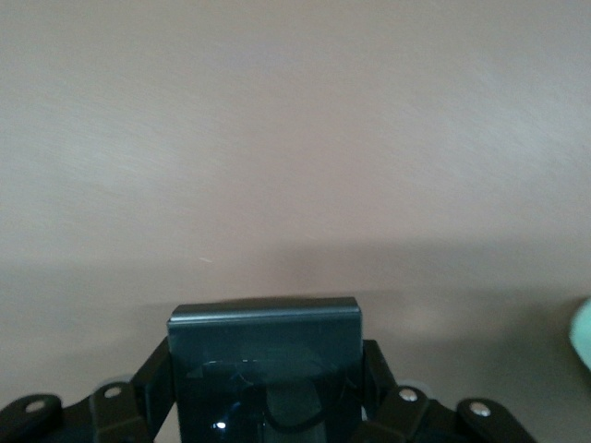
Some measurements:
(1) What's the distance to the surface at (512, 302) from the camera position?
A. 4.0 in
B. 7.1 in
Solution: B
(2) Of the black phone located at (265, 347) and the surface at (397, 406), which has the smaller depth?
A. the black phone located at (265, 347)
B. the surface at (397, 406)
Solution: B
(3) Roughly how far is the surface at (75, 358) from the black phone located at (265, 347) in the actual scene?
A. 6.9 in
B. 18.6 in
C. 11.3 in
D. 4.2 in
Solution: D
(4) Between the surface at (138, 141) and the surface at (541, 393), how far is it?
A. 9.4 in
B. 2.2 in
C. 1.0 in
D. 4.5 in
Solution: A
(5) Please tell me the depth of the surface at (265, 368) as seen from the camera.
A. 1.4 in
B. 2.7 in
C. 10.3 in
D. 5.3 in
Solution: D
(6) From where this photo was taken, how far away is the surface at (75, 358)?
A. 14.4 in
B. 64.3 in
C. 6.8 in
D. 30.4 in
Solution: C
